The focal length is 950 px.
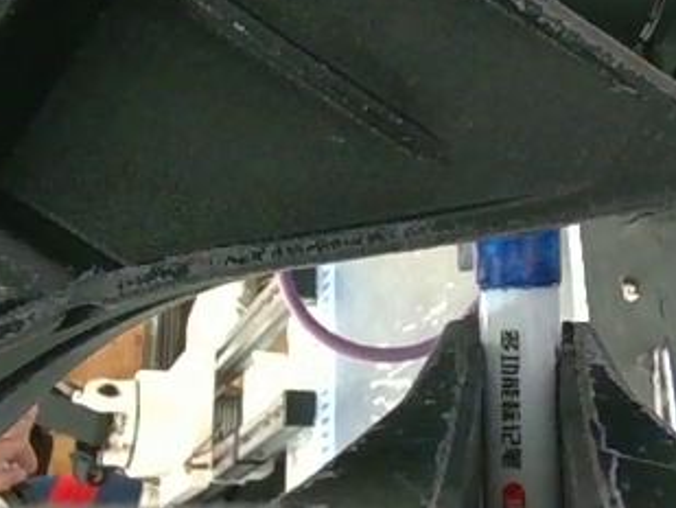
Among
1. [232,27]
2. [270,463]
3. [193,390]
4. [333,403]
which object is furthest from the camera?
[193,390]

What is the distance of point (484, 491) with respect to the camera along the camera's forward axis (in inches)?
4.53

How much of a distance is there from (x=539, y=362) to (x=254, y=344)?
804mm

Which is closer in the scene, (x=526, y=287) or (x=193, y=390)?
(x=526, y=287)

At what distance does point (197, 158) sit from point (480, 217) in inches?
1.36

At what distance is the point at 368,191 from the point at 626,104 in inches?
1.34

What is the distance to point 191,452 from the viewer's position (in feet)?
3.293

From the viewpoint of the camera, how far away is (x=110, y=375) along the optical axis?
1066mm

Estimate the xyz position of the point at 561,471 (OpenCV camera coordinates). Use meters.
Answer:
(0.029, 0.028, 0.119)

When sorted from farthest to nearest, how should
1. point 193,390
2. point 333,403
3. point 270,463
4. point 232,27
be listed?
point 193,390
point 270,463
point 333,403
point 232,27

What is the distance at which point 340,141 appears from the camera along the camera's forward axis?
11.8 cm

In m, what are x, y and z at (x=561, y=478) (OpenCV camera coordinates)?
(0.029, 0.029, 0.120)

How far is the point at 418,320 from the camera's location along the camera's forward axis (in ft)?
1.993

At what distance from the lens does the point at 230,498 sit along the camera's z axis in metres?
1.052

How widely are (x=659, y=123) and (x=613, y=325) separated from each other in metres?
0.301

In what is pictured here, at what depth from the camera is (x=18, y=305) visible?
0.115m

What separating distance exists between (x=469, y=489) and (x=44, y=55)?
2.70 inches

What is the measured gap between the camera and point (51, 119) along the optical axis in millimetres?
121

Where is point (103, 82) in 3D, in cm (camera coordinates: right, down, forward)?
(-2.7, -2.0, 11.9)

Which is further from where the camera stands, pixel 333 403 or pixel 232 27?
pixel 333 403

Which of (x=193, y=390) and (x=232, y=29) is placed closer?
(x=232, y=29)

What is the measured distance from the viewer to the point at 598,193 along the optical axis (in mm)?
115

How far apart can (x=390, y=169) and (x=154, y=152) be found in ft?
0.092
